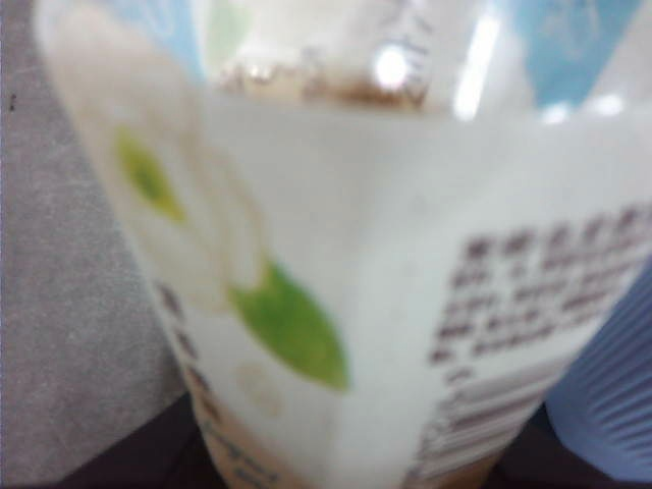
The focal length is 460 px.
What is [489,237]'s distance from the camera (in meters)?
0.129

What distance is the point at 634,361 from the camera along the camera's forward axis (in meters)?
0.141

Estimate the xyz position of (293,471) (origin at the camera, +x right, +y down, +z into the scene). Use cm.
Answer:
(-0.7, 4.1, 8.4)

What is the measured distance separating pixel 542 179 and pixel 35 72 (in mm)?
336

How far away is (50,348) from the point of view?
0.690ft

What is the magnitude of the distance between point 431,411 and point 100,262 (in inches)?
7.89

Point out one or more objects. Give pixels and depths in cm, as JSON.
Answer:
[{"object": "blue cup", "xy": [611, 398], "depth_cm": 15.5}]

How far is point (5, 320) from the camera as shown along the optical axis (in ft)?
0.706

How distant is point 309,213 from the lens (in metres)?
0.111

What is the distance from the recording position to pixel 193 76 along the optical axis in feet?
0.447

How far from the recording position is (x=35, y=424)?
0.192 metres

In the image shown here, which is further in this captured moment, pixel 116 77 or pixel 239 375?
pixel 116 77

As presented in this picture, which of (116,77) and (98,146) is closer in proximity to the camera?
(116,77)

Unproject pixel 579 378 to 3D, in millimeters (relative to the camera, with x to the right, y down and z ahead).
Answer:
(88, 48, 166)

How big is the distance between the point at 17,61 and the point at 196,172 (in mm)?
261

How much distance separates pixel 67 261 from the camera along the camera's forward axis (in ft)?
0.775

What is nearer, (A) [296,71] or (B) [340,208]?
(B) [340,208]

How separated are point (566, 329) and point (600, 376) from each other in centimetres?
1.8
